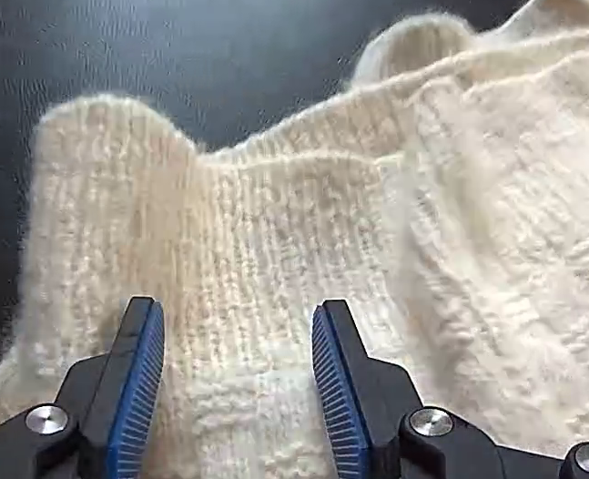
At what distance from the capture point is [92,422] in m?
0.080

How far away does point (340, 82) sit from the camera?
220 millimetres

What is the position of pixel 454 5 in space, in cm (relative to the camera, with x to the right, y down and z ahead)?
(8.0, -11.0, 24.6)

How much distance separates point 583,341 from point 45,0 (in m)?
0.270

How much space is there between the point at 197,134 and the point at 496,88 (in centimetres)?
11.2

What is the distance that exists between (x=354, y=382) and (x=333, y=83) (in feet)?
0.499

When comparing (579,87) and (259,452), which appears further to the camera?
(579,87)

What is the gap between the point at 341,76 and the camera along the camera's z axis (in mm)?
221

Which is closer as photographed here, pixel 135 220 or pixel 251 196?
pixel 135 220

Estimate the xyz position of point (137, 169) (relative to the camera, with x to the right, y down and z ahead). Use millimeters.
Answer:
(-41, -18, 140)

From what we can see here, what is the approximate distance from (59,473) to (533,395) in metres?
0.109

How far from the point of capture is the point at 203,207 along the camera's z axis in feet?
0.530

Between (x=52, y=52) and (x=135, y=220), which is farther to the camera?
(x=52, y=52)

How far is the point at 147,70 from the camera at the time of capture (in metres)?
0.221

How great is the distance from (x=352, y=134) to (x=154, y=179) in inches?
2.68

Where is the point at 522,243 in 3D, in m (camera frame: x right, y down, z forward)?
(0.067, 0.003, 0.157)

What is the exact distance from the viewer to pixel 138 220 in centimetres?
13.8

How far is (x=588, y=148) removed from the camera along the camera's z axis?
0.176 m

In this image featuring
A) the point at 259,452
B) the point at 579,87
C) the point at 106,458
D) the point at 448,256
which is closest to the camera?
the point at 106,458

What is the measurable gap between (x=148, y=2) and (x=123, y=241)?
0.515 ft

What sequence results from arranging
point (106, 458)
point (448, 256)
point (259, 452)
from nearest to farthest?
point (106, 458)
point (259, 452)
point (448, 256)

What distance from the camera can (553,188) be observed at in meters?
0.168

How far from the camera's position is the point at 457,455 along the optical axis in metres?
0.076
